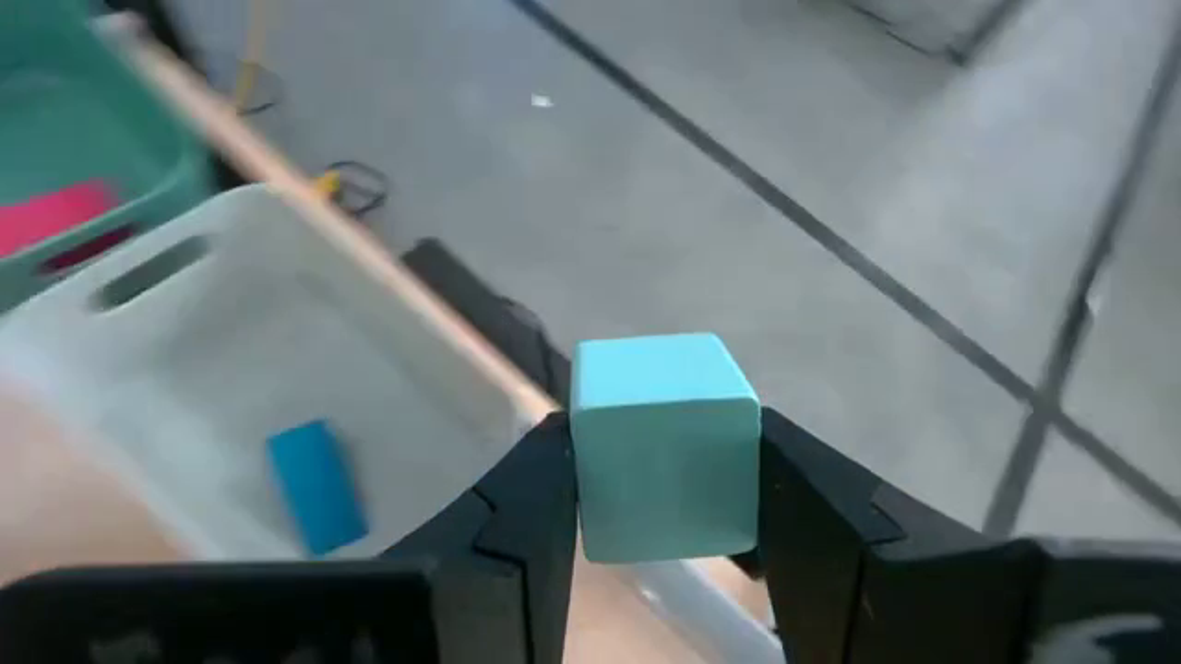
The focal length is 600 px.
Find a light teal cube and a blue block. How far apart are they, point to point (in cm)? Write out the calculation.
Light teal cube: pixel (665, 463), depth: about 9.5 cm
Blue block: pixel (316, 484), depth: about 30.7 cm
Gap in the image plane: about 16.8 cm
Depth gap = 30.7 - 9.5 = 21.2 cm
Total distance = sqrt(gap in the image plane^2 + depth gap^2) = sqrt(16.8^2 + 21.2^2) = 27.0 cm
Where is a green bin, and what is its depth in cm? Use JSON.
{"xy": [74, 130], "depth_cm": 37.4}
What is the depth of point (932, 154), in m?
2.134
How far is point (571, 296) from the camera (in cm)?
143.0
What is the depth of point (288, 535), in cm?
30.7
